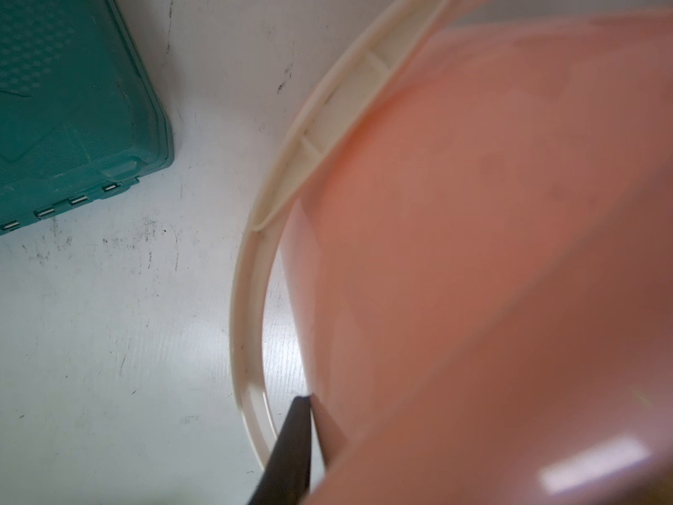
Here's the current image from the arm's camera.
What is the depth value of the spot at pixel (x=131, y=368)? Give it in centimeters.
25.4 cm.
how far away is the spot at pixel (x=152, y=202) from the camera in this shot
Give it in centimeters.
23.6 cm.
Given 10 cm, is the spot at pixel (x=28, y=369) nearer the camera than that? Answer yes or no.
No.
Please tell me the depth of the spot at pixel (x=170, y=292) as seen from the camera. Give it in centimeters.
25.1 cm.
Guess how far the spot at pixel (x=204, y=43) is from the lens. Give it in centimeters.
22.7 cm.
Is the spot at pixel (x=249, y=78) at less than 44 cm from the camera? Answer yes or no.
Yes.
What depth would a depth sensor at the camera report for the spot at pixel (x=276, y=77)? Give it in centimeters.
24.2 cm.
